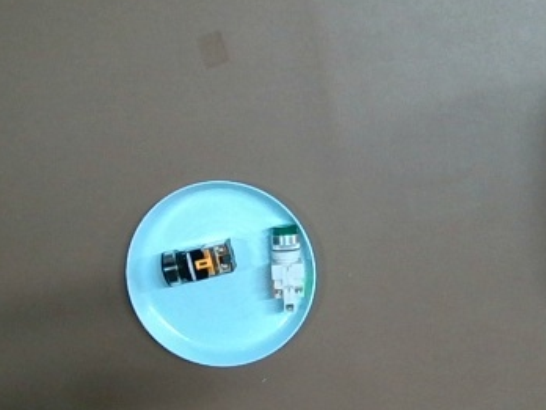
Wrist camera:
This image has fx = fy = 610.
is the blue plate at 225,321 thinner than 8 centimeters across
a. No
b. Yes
a
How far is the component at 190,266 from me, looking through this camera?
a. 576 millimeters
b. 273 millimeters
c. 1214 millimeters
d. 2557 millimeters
a
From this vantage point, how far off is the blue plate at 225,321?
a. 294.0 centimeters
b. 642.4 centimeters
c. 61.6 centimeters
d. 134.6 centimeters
c
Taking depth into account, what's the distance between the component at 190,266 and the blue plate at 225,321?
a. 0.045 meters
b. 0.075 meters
b
